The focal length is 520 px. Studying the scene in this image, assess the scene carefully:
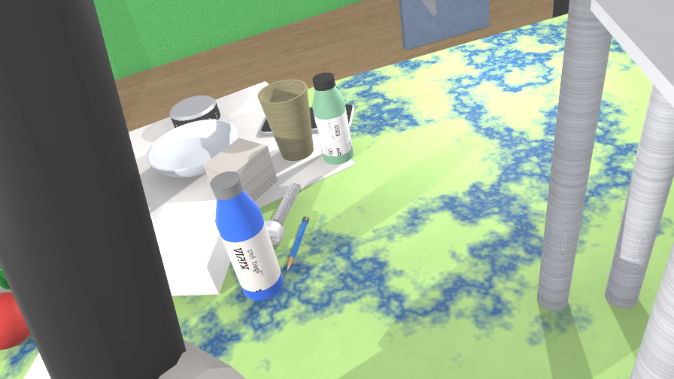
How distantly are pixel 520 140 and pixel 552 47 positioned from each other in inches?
12.39

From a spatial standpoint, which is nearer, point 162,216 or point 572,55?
point 572,55

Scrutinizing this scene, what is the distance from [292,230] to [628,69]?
24.40 inches

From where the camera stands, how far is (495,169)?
0.704 meters

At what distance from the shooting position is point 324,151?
30.20 inches

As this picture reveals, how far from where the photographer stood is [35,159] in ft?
0.684

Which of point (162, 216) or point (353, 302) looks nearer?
point (353, 302)

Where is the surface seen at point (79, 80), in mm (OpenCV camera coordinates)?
(-105, -44, 211)

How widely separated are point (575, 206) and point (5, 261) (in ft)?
1.315

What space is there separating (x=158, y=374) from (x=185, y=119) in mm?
674

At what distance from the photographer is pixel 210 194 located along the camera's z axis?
765mm

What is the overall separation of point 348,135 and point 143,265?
1.716 ft

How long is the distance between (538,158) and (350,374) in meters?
0.403

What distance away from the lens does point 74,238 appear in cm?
22.9

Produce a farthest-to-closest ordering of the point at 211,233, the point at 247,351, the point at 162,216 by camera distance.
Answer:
the point at 162,216, the point at 211,233, the point at 247,351

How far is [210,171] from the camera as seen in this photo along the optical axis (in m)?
0.712

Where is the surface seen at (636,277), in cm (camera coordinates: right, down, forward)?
(27.5, 8.0, 47.6)

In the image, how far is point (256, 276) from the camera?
564 millimetres

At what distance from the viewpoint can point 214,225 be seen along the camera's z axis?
629 mm

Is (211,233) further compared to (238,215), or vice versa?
(211,233)

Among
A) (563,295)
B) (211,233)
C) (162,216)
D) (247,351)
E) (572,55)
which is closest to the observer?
(572,55)

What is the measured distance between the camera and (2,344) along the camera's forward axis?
56.6 centimetres

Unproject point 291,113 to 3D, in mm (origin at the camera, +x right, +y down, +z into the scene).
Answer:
(-65, -108, 740)
